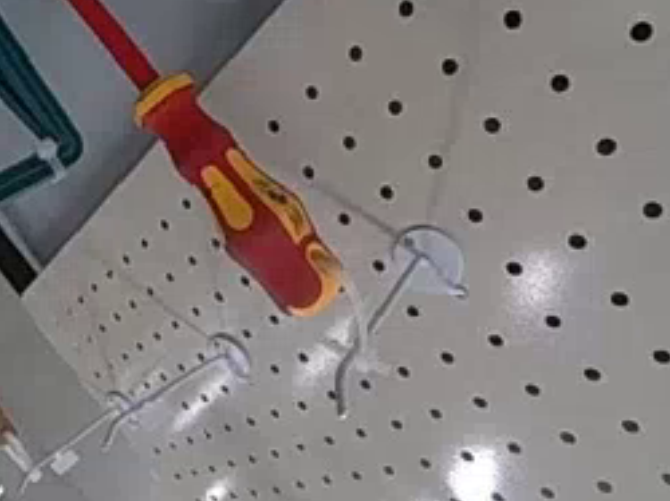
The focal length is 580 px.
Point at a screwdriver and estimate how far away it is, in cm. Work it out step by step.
Pixel: (274, 245)
Edge pixels: (134, 119), (186, 72)
Size in pixels = √((186 − 134)² + (119 − 72)²) = 70 px
Physical size ≈ 2.5 cm
Distance = focal length × physical size / size in pixels = 580 × 2.5 / 70 = 20.7 cm
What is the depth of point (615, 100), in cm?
20.4
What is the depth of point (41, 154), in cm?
24.2
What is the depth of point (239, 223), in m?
0.202
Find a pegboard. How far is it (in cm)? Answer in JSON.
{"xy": [529, 79], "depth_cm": 21.6}
